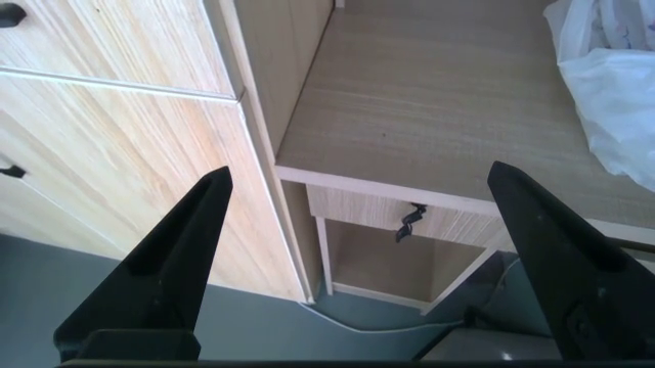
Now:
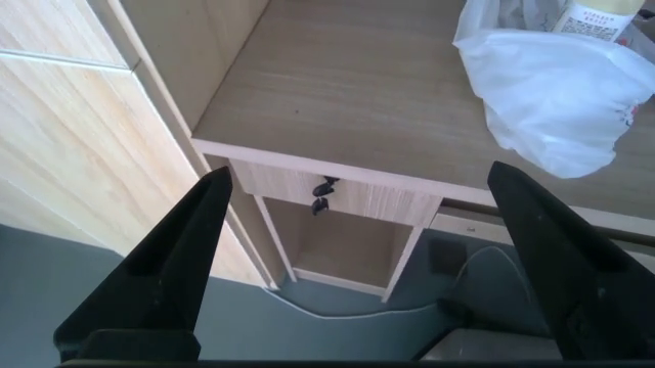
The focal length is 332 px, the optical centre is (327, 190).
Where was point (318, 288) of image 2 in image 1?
[355, 301]
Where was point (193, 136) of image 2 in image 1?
[277, 163]
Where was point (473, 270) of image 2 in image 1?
[511, 280]
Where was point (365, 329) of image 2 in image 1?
[406, 343]
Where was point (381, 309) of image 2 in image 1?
[421, 322]
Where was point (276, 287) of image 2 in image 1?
[313, 301]
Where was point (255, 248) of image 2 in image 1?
[303, 267]
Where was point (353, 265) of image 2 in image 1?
[394, 278]
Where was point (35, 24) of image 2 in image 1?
[141, 53]
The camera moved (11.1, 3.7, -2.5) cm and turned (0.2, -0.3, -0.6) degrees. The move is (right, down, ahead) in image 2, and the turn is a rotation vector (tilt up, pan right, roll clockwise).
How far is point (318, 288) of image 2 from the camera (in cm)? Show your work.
In image 1: (355, 301)
Lens distortion: small
Corrected for the turn = (355, 301) rotated by (-0.2, 0.3, 0.6) degrees = (356, 303)
Disparity in x = 356 - 318 = 38 px
Pixels from centre = 356 - 327 = 29 px
Depth = (focal length * move right - pixels from centre * move ahead) / disparity = (332 * 11.1 - 29 * (-2.5)) / 38 = (3685.2 - (-72.5)) / 38 = 3757.7 / 38 = 98.9 cm
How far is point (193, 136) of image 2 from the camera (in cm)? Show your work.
In image 1: (277, 163)
Lens distortion: small
Corrected for the turn = (277, 163) rotated by (-0.2, 0.3, 0.6) degrees = (279, 164)
Disparity in x = 279 - 193 = 86 px
Pixels from centre = 279 - 327 = -48 px
Depth = (focal length * move right - pixels from centre * move ahead) / disparity = (332 * 11.1 - (-48) * (-2.5)) / 86 = (3685.2 - 120) / 86 = 3565.2 / 86 = 41.5 cm
